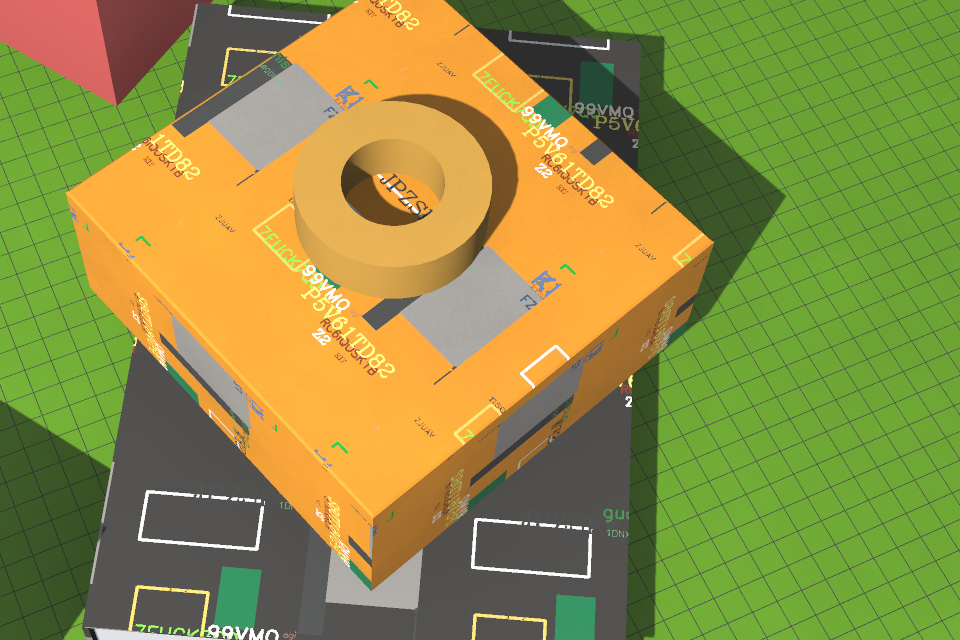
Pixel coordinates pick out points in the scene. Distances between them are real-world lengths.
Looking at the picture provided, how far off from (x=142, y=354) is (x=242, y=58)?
0.13 m

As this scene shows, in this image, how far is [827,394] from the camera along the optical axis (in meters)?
0.64

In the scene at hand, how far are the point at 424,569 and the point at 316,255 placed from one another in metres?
0.11

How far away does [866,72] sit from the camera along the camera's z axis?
2.331 feet

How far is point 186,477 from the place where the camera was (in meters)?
0.58

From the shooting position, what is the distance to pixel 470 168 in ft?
1.79

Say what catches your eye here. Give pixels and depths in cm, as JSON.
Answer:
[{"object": "box", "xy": [370, 371], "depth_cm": 53.1}]

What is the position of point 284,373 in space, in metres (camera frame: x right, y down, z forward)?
(-0.058, 0.016, 0.528)

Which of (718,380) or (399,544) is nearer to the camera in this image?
(399,544)

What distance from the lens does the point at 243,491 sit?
0.57 metres

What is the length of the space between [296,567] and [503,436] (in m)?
0.08

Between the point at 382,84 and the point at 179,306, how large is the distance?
0.10 m

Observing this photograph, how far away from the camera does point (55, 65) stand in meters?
0.68

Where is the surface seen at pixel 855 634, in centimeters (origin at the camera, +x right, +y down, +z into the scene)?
(12.6, 10.6, 59.4)

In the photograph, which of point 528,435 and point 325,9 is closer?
point 528,435

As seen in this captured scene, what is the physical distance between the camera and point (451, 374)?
532 mm

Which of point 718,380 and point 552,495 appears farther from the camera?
point 718,380

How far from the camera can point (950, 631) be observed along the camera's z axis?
0.60 meters
